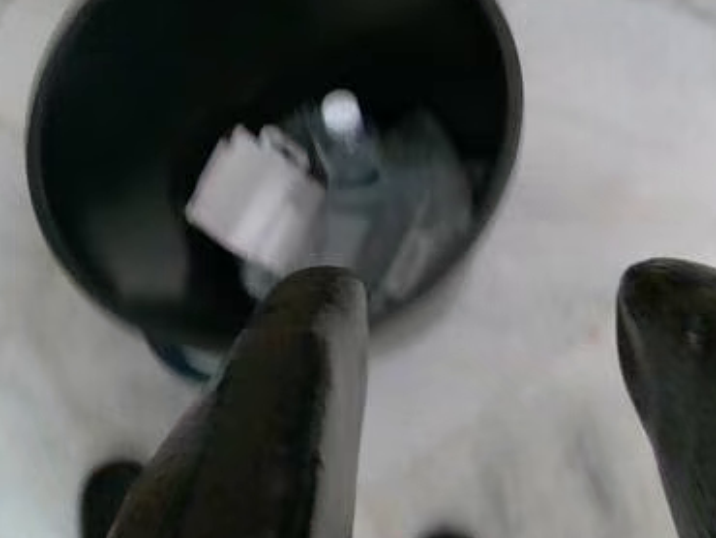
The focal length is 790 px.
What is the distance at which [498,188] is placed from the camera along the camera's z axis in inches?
16.93

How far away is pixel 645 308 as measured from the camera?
0.09m

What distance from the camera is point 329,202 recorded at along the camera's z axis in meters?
0.68

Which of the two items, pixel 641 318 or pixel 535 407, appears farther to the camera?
pixel 535 407

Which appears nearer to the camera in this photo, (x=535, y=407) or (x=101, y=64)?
(x=101, y=64)

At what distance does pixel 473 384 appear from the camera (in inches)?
26.74

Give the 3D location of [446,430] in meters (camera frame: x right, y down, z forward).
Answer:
(0.074, 0.138, 0.675)

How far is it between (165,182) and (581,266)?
0.36 metres

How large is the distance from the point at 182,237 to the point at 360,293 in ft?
1.80

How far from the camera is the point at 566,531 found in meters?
0.64

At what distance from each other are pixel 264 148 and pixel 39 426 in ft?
1.07

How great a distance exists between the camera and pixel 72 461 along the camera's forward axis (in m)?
0.72

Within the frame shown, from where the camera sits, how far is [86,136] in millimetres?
510

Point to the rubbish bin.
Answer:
(442, 20)

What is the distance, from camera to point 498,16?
442 mm

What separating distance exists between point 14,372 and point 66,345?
56 millimetres

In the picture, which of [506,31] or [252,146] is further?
[252,146]

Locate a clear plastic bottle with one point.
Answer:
(349,165)

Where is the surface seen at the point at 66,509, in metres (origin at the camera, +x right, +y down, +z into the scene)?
(-0.257, 0.212, 0.712)
